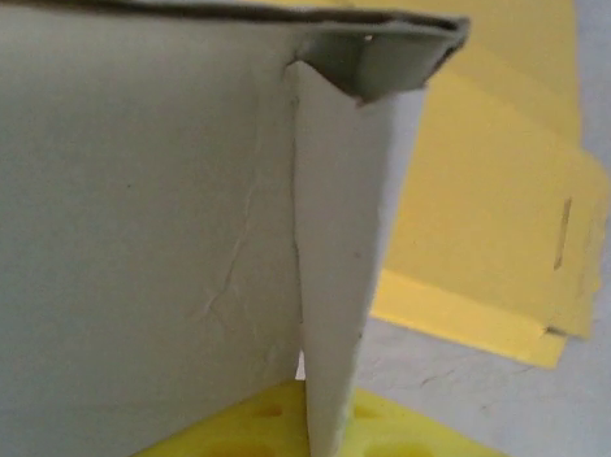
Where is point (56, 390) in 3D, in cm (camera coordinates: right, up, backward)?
(-6.4, -4.2, -13.2)

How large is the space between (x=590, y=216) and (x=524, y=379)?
0.131 m

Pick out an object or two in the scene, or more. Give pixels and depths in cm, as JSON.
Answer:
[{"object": "flat yellow blank", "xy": [484, 207], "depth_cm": 31.7}, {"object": "paper box", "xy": [95, 234], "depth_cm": 12.3}]

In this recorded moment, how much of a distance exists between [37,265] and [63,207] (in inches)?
0.64

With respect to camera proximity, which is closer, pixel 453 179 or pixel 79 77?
pixel 79 77

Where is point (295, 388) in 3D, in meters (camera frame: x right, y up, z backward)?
(-0.002, -0.028, -0.088)

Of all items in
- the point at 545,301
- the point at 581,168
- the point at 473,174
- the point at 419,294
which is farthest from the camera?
the point at 581,168

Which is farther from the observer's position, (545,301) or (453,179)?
(545,301)

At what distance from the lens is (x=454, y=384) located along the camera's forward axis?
12.25 inches

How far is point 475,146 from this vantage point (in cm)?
31.7

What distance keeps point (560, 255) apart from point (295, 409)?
0.323 m

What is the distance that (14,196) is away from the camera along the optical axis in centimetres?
11.9

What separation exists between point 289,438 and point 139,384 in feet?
0.243

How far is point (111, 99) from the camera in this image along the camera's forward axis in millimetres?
116

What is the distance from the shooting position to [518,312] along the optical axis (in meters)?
0.326

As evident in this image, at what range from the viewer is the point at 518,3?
14.94 inches

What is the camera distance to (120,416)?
134 millimetres

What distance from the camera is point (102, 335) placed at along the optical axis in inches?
5.09
